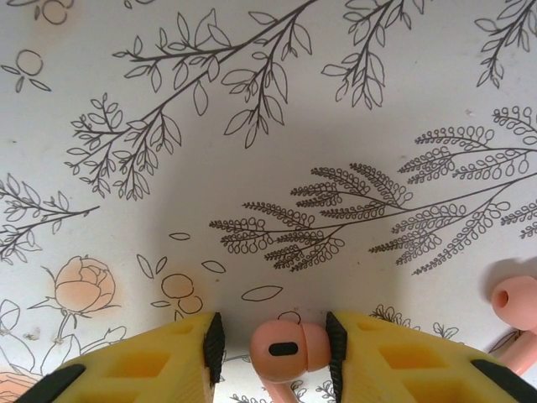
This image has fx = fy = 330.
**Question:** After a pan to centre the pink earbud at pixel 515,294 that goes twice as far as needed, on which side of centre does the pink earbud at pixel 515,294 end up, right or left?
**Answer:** Left

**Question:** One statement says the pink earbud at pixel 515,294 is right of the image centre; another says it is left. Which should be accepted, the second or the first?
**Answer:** The first

